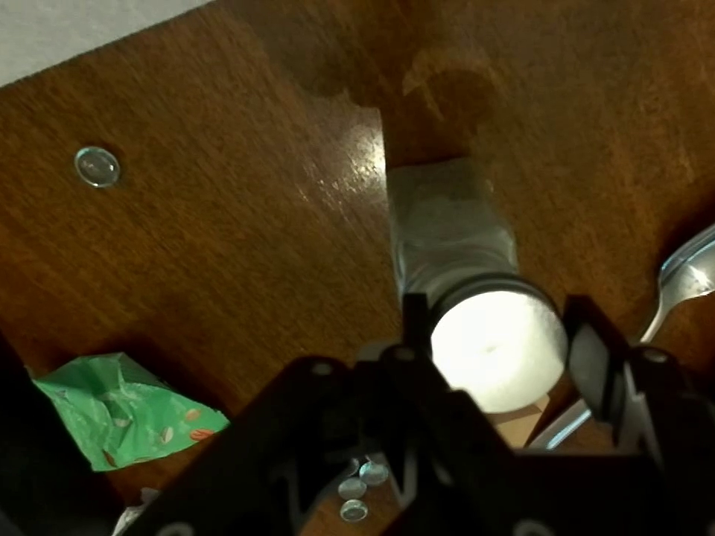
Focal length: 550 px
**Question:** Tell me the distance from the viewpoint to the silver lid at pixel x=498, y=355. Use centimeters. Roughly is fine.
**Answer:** Approximately 15 centimeters

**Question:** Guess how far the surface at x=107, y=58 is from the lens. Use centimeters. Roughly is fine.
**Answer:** Approximately 23 centimeters

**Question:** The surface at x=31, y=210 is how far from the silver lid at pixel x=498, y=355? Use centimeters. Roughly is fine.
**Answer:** Approximately 23 centimeters

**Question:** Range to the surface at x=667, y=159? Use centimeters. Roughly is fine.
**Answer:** Approximately 25 centimeters

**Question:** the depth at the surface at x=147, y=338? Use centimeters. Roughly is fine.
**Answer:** Approximately 30 centimeters

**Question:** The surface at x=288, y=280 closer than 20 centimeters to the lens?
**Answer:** No

